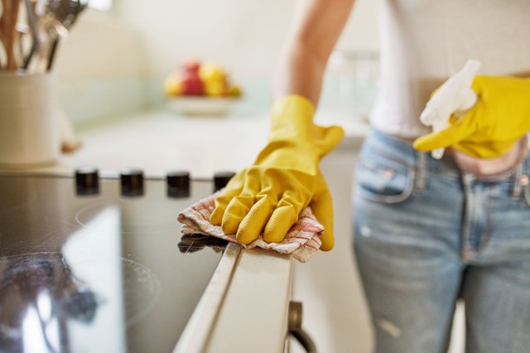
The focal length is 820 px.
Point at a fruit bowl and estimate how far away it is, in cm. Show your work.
Pixel: (202, 105)
Endpoints: (169, 105), (237, 102)
Size in pixels = sqrt((237 - 169)**2 + (105 - 102)**2) = 68 px
True size ~ 20.5 cm
Distance from the camera = focal length * true size / size in pixels = 820 * 20.5 / 68 = 247.2 cm
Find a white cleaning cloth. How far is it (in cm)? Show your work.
Pixel: (291, 242)
Endpoints: (177, 217), (321, 242)
Size in pixels = sqrt((321 - 177)**2 + (242 - 217)**2) = 146 px
True size ~ 18.6 cm
Distance from the camera = focal length * true size / size in pixels = 820 * 18.6 / 146 = 104.5 cm
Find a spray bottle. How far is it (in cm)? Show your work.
Pixel: (450, 100)
Endpoints: (431, 153), (475, 60)
Size in pixels = sqrt((475 - 431)**2 + (153 - 60)**2) = 103 px
True size ~ 14.5 cm
Distance from the camera = focal length * true size / size in pixels = 820 * 14.5 / 103 = 115.4 cm
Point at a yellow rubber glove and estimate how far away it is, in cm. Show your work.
Pixel: (281, 178)
Endpoints: (245, 243), (313, 105)
Size in pixels = sqrt((313 - 245)**2 + (243 - 105)**2) = 154 px
True size ~ 21.2 cm
Distance from the camera = focal length * true size / size in pixels = 820 * 21.2 / 154 = 112.9 cm
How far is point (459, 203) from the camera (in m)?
1.397
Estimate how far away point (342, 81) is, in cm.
268.7
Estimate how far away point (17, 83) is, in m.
1.430
